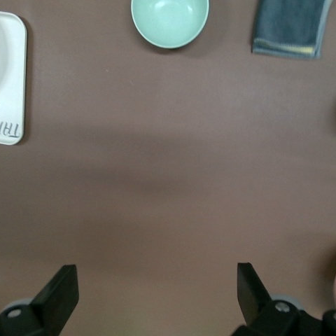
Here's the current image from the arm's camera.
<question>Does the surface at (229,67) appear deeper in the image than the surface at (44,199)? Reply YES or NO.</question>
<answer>NO.</answer>
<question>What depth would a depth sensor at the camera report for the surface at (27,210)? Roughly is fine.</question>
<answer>Roughly 634 millimetres.</answer>
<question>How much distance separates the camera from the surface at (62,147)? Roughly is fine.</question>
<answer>Roughly 594 millimetres.</answer>
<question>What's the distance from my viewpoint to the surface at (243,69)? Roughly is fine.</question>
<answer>Roughly 516 millimetres.</answer>
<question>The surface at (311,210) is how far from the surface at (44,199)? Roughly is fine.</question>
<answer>Roughly 583 millimetres.</answer>
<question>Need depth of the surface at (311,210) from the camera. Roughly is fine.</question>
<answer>Roughly 549 millimetres.</answer>
